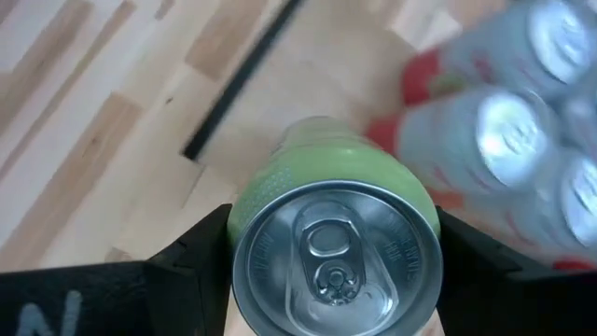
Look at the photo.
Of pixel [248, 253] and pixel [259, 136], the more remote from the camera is pixel [259, 136].
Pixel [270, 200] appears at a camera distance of 3 in.
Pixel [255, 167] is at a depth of 10 in.
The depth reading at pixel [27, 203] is 13 in.
